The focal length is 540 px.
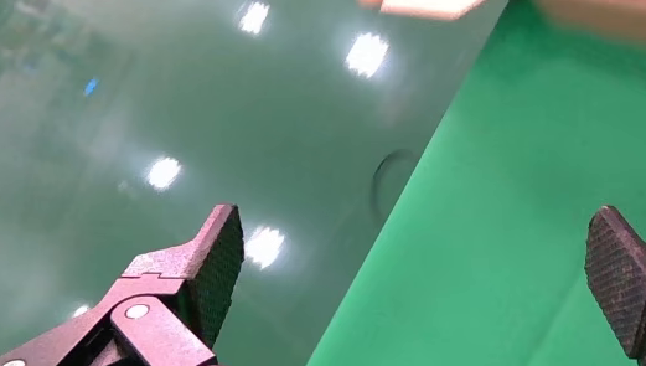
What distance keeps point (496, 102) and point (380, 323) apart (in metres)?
0.19

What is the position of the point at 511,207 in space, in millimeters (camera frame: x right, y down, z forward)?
(131, 17, 363)

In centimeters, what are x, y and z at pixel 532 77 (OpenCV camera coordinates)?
(15.4, -7.8, 38.3)

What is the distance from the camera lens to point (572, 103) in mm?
357

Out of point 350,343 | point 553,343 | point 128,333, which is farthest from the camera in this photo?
point 350,343

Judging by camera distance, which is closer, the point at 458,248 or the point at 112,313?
the point at 112,313

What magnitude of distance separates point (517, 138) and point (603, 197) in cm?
7.6

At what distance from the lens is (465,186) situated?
15.46 inches

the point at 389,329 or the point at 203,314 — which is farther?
the point at 389,329

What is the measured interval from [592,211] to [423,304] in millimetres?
134

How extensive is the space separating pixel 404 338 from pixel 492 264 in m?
0.09

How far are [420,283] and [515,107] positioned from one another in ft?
0.48

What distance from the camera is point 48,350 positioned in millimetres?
102

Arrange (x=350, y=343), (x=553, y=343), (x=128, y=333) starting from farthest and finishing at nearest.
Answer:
(x=350, y=343) → (x=553, y=343) → (x=128, y=333)

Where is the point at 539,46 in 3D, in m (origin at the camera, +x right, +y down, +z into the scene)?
(0.161, -0.101, 0.386)

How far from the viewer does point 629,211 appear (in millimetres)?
312

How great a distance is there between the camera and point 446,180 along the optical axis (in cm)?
40.4

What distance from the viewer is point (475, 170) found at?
0.39 meters

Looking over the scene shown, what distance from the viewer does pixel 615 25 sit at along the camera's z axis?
1.123 ft

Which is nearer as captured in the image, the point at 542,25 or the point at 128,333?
the point at 128,333

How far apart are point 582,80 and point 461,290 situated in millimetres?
169

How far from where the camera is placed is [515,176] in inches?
14.50

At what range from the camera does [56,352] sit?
100 millimetres
